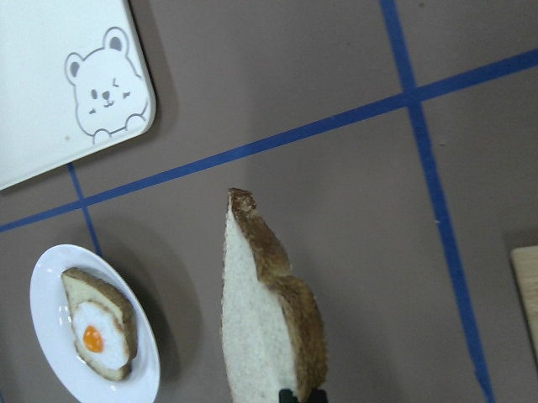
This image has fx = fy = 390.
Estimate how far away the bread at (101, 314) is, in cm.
47.9
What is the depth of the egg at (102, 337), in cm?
44.7
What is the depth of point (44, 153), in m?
0.503
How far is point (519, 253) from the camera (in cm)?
26.6
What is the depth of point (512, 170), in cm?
25.9
